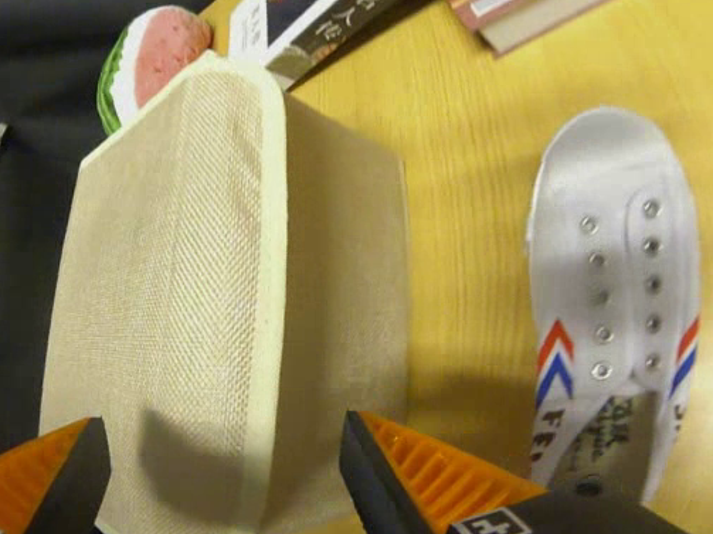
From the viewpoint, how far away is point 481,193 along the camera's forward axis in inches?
12.06

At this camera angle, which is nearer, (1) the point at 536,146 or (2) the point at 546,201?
(2) the point at 546,201

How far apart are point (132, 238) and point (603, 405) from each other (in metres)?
0.25

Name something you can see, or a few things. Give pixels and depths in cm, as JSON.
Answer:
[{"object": "bench", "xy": [469, 119], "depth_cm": 32.0}, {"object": "storage box", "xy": [230, 303], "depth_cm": 15.8}]

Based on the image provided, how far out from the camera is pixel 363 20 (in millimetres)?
353

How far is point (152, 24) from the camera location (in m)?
0.51

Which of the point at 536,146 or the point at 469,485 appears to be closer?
the point at 469,485

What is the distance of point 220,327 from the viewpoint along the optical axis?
0.16m

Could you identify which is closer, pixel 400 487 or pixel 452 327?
pixel 400 487

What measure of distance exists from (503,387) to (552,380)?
0.07 metres

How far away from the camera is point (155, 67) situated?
49.8 centimetres

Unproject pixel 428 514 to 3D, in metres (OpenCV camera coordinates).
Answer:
(0.021, 0.064, 0.092)

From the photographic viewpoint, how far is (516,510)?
8.3 centimetres

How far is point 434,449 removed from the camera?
12.5 cm

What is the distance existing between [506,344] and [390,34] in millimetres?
321

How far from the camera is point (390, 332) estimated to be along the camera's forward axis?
0.952 feet

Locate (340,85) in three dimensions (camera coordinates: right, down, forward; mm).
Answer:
(-7, -199, 418)

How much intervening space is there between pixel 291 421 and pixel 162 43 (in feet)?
1.86
